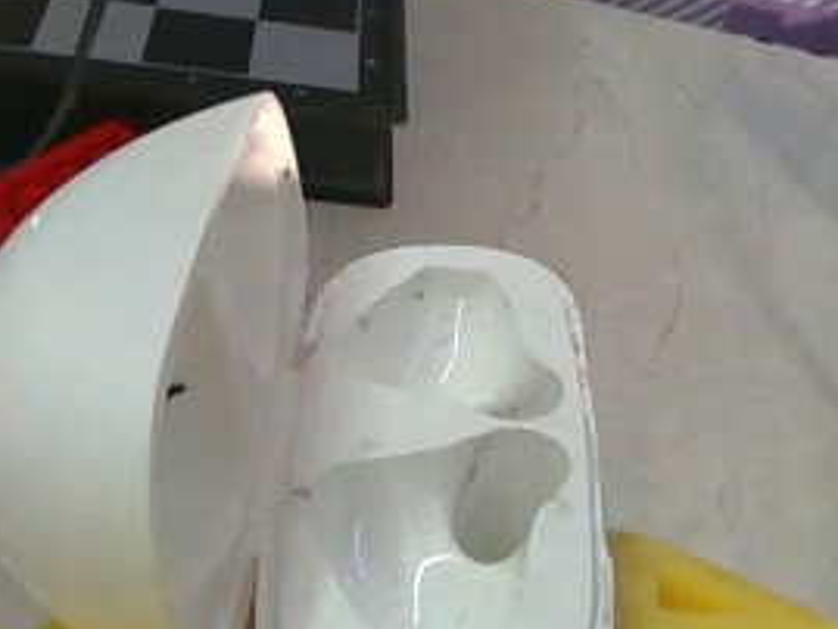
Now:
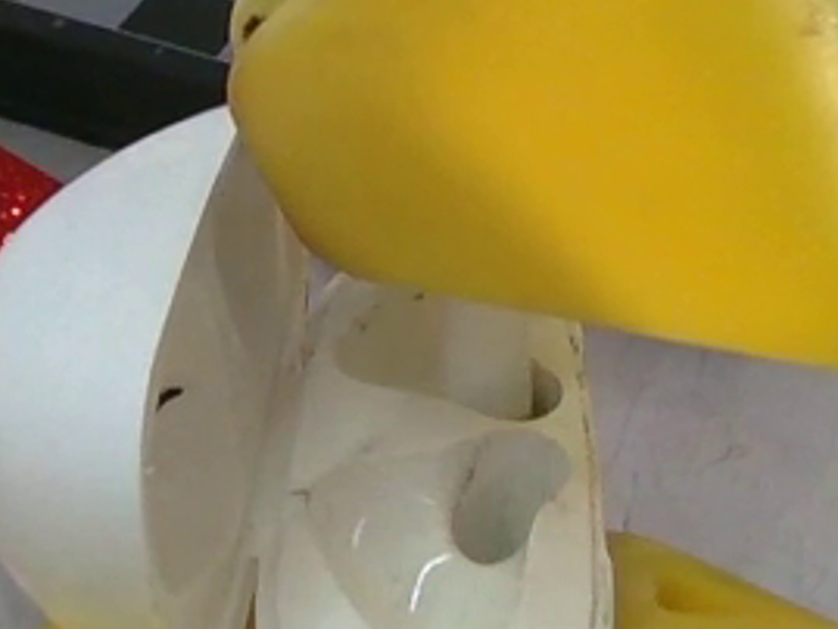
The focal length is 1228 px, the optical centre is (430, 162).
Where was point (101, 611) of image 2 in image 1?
on the gripper
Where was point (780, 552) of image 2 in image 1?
hidden
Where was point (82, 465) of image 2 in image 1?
moved
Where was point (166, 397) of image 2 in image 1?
on the gripper
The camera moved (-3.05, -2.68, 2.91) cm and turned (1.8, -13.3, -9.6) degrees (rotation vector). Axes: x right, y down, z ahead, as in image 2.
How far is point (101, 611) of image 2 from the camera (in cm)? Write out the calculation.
In image 1: it moves with the camera, so can't triangulate
Estimated depth ≈ 6.1 cm
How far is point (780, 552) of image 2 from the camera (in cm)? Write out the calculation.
In image 1: hidden, so can't triangulate
Estimated depth ≈ 36.3 cm
